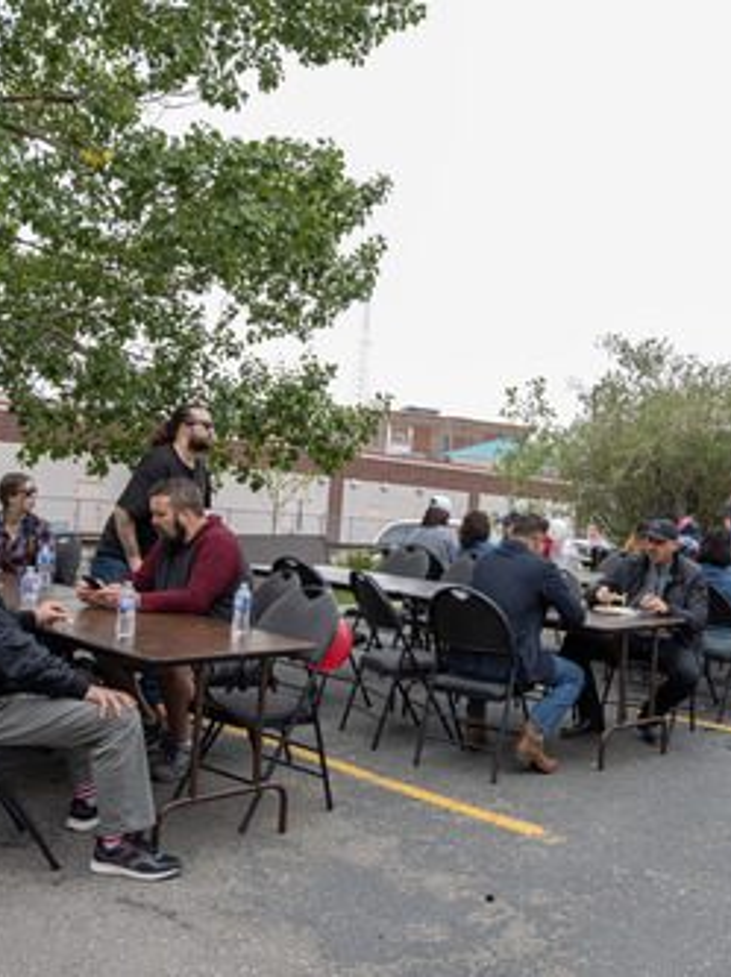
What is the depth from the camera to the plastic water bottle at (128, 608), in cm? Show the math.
Edges: (129, 582), (124, 641)
Physical span across the line of sight ≈ 24.8 cm
Apparent span = √((129 - 124)² + (641 - 582)²) = 59 px
Focal length ≈ 1080 px
Depth = focal length · physical span / apparent span = 1080 · 24.8 / 59 = 454.0 cm
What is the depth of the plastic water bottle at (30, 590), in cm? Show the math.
Edges: (31, 566), (31, 609)
Physical span across the line of sight ≈ 21.1 cm
Apparent span = 609 - 566 = 43 px
Depth = focal length · physical span / apparent span = 1080 · 21.1 / 43 = 530.0 cm
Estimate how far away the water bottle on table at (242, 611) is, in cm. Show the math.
Edges: (244, 581), (239, 640)
Physical span across the line of sight ≈ 26.3 cm
Apparent span = √((244 - 239)² + (640 - 581)²) = 59 px
Depth = focal length · physical span / apparent span = 1080 · 26.3 / 59 = 481.4 cm
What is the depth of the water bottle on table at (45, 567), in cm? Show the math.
Edges: (49, 542), (44, 592)
Physical span across the line of sight ≈ 30.4 cm
Apparent span = √((49 - 44)² + (592 - 542)²) = 50 px
Depth = focal length · physical span / apparent span = 1080 · 30.4 / 50 = 656.6 cm
